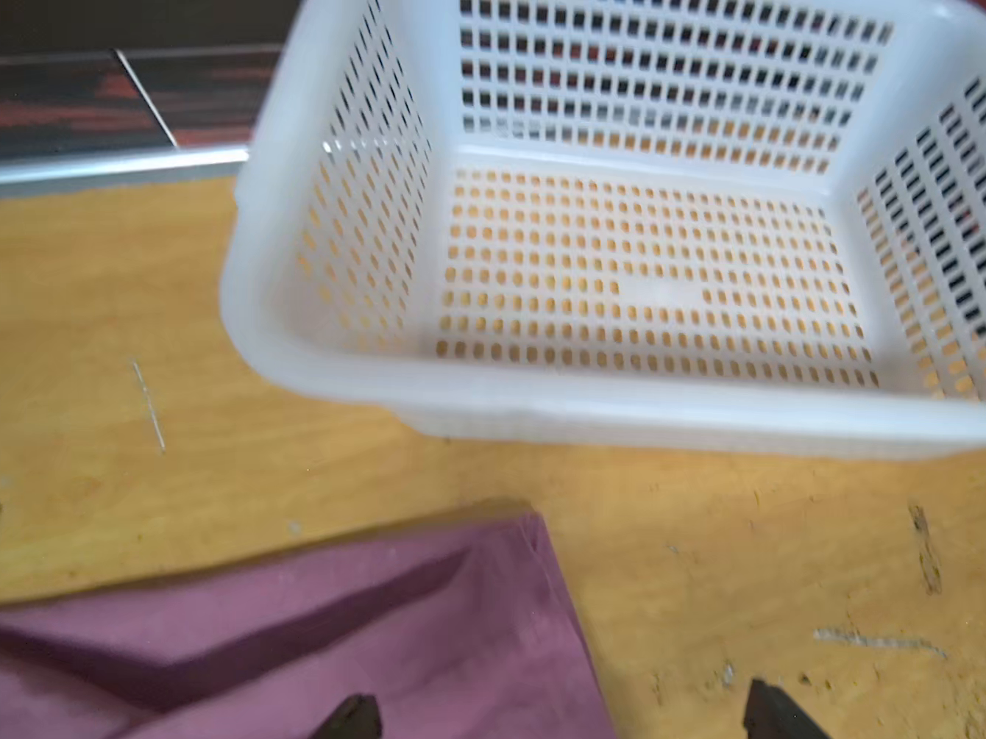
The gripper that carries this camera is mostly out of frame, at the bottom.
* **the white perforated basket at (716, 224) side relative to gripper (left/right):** right
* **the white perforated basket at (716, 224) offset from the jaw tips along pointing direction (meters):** 0.288
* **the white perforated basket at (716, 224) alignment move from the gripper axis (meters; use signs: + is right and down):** [0.109, -0.060]
